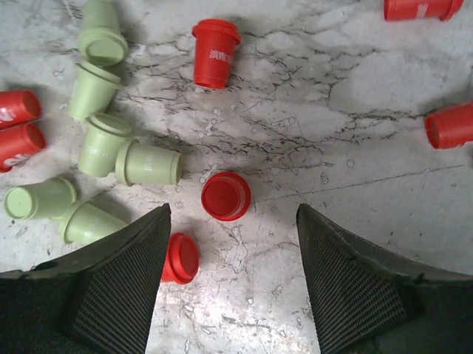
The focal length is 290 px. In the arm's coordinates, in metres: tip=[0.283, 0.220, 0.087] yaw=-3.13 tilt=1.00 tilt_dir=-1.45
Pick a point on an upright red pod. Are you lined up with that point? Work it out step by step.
Upright red pod: pixel (226, 196)
Spot straight below the gripper: (239, 213)
Offset right in the picture ~ -0.007 m
Offset up in the picture ~ 0.010 m
Picture right, in the arm's axes = (cos(yaw), sin(yaw)) = (cos(-3.13), sin(-3.13)) = (-1.000, -0.012)
Picture up, in the arm's axes = (-sin(yaw), cos(yaw)) = (0.012, -1.000)
Move = offset right * picture right + offset up * picture up = -0.007 * (-1.000, -0.012) + 0.010 * (0.012, -1.000) = (0.007, -0.010) m
New position = tip + move = (0.283, 0.220) + (0.007, -0.010) = (0.290, 0.210) m
Distance to move = sqrt(0.007**2 + (-0.010)**2) = 0.012 m
Lined up (within 0.02 m)? 0.012 < 0.02, so yes
